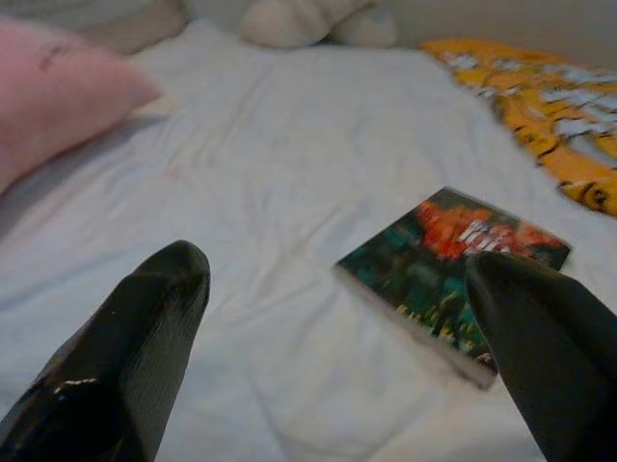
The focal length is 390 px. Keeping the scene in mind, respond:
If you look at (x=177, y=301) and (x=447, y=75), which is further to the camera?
(x=447, y=75)

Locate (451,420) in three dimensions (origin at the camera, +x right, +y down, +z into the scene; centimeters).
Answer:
(9.1, 12.2, 24.7)

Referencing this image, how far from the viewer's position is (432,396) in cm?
25.5

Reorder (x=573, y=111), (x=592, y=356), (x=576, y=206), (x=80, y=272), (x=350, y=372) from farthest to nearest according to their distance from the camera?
(x=573, y=111)
(x=576, y=206)
(x=80, y=272)
(x=350, y=372)
(x=592, y=356)

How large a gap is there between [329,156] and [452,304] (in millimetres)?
274

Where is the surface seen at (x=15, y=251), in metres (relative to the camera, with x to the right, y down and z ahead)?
(-0.246, 0.018, 0.322)

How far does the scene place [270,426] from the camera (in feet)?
0.78

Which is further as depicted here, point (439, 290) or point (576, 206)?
point (576, 206)

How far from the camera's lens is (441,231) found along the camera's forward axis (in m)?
0.38

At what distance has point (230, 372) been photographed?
25.5cm

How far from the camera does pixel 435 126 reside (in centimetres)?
63.5

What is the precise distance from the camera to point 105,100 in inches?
17.58

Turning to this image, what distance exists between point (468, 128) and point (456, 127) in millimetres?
19

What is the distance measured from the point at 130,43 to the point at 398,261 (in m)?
0.86

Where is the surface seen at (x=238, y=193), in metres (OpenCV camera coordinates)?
(-0.076, -0.039, 0.418)

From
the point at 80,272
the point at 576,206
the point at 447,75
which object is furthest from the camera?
the point at 447,75

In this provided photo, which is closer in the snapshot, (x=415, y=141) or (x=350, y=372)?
(x=350, y=372)

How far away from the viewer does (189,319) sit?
0.281 ft

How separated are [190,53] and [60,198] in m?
0.64

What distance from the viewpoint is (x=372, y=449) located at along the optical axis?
236 millimetres

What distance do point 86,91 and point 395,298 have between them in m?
0.39

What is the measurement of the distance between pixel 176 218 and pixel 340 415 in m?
0.23

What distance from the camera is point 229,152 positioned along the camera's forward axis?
0.50 metres
